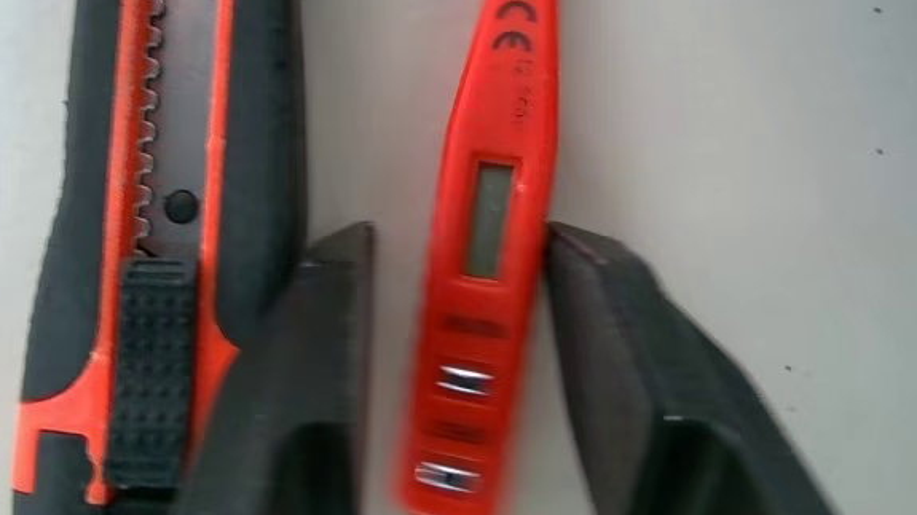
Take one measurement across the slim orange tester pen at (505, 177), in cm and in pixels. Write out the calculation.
Actual span ≈ 1.7 cm
Endpoints: (441, 169), (551, 184)
Span in the image = √((551 - 441)² + (184 - 169)²) = 111 px
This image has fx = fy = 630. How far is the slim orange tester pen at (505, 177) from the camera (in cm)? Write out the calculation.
Depth = focal length × actual span / span in the image = 630 × 1.7 / 111 = 9.6 cm
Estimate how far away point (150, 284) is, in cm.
8.1
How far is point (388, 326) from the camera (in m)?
0.099
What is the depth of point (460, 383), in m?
0.096
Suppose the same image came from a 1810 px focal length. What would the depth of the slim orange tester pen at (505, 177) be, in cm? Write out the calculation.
Depth = focal length × actual span / span in the image = 1810 × 1.7 / 111 = 27.7 cm
